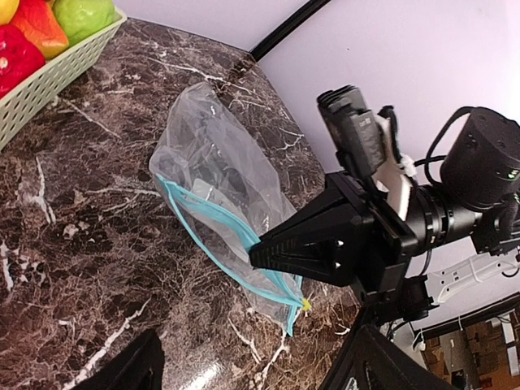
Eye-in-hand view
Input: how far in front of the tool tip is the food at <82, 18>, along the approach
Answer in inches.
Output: around 8.1 in
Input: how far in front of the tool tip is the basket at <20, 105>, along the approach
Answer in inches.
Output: around 4.9 in
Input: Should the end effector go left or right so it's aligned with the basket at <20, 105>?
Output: left
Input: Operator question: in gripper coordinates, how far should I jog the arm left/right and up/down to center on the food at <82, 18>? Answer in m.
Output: left: 0.182 m / up: 0.171 m
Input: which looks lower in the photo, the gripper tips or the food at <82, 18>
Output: the gripper tips
